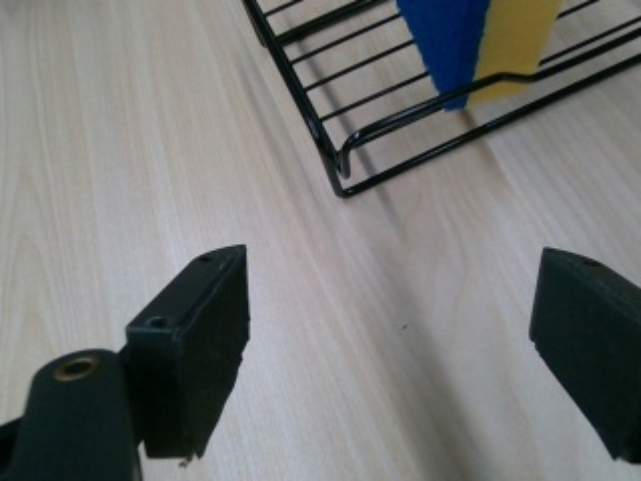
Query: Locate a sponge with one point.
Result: (479, 39)
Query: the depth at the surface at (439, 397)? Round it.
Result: 16 cm
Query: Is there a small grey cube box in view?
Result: no
